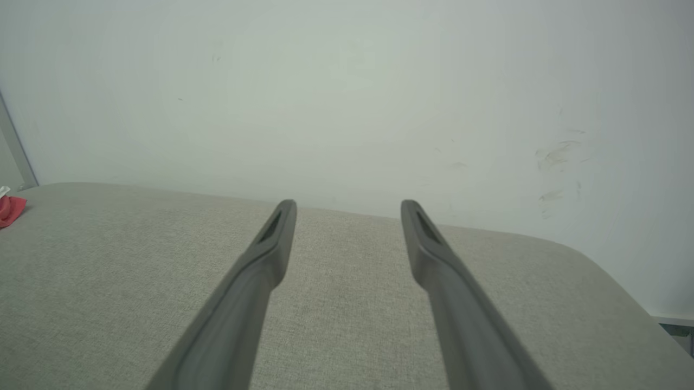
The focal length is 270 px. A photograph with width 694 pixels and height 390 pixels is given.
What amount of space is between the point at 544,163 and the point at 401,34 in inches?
15.51

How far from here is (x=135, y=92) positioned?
2.021ft

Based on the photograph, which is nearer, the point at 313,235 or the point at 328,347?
the point at 328,347

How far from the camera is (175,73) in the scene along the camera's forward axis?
0.585 metres

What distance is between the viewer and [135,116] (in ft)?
2.098

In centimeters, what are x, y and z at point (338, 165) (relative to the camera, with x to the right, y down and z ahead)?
(-1.8, -6.1, 61.2)

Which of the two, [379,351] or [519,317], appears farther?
[519,317]

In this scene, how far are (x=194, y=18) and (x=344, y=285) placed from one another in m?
0.608

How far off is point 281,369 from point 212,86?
0.584 m

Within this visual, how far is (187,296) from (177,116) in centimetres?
51.0

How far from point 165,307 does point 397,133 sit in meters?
0.487

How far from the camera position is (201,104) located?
0.603 meters

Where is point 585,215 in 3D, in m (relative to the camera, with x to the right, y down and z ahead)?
(0.535, 0.052, 0.575)

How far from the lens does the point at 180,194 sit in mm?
528

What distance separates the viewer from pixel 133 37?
0.568 metres

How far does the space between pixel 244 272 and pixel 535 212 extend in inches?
26.99

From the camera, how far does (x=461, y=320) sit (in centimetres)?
6.4

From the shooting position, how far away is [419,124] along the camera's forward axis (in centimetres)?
55.3

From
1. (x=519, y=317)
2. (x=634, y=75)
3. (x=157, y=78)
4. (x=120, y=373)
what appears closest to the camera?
(x=120, y=373)

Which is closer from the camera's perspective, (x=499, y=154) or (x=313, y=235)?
(x=313, y=235)

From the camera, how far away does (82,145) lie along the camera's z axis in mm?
698

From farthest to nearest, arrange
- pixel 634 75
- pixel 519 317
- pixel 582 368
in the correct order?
pixel 634 75
pixel 519 317
pixel 582 368

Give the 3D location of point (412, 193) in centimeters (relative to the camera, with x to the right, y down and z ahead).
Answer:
(15.1, 0.2, 60.9)
